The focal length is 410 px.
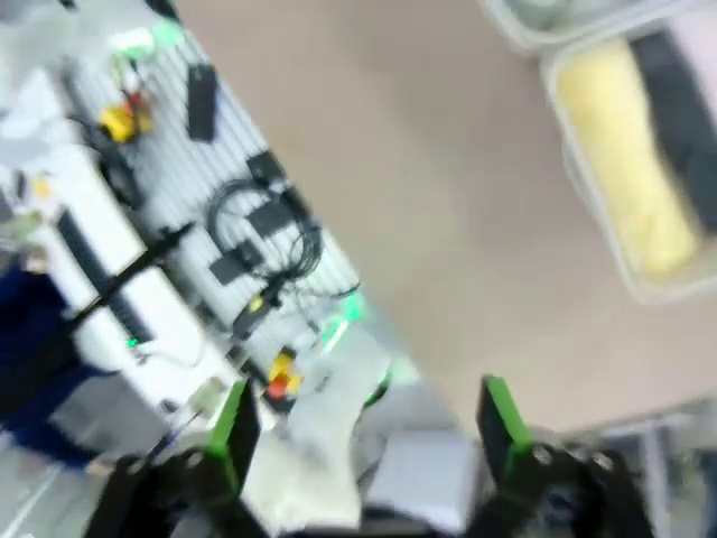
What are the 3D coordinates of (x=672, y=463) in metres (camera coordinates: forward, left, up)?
(1.671, -1.824, -1.072)

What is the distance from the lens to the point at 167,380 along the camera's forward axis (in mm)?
1082

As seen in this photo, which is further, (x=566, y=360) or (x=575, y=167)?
(x=566, y=360)

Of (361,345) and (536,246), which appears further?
(361,345)

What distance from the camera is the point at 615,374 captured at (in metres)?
0.482

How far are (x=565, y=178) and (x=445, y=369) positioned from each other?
1.072 feet

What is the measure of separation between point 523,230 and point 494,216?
0.037 m

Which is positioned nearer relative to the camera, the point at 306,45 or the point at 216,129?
the point at 306,45

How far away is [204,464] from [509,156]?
1.307 feet

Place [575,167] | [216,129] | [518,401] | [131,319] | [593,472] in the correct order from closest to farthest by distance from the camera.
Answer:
[593,472]
[575,167]
[518,401]
[216,129]
[131,319]

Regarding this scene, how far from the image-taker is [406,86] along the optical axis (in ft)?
1.280

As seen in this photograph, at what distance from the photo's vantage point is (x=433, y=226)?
468 mm

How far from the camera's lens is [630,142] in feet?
0.814

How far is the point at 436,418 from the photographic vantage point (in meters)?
2.059

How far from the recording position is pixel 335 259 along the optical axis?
0.735 m

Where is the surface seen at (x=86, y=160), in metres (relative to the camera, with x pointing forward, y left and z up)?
(0.737, 0.609, 0.265)

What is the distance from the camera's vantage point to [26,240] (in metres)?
0.972

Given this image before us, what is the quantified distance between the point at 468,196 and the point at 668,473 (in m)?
2.495

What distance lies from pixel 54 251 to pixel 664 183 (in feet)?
4.569

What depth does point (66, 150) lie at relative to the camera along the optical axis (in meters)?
0.731

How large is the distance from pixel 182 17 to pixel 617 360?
74.4 centimetres

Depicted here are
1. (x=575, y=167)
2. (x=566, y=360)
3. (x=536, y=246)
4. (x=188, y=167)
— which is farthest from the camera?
(x=188, y=167)

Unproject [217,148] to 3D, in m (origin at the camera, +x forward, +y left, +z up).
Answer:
(0.688, 0.259, 0.240)
